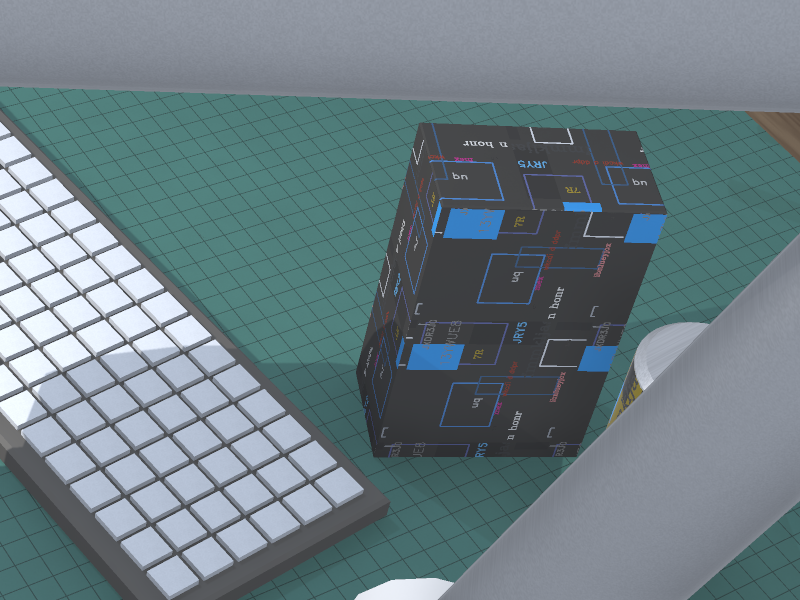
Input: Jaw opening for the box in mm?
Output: 115
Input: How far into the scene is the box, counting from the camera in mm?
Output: 914
